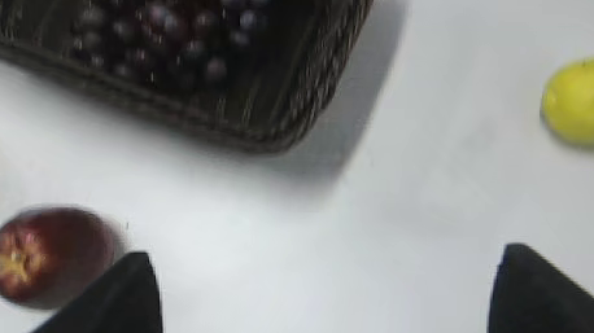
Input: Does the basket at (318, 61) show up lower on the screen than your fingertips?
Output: no
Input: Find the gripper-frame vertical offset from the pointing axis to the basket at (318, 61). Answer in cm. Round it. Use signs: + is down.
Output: 3
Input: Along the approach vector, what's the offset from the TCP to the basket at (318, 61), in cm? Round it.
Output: 30
